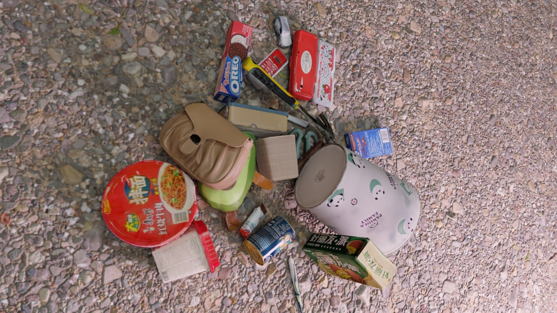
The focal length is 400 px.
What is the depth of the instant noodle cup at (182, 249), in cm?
88.2
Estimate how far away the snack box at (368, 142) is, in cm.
121.7
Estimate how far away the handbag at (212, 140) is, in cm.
88.0
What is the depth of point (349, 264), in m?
0.963
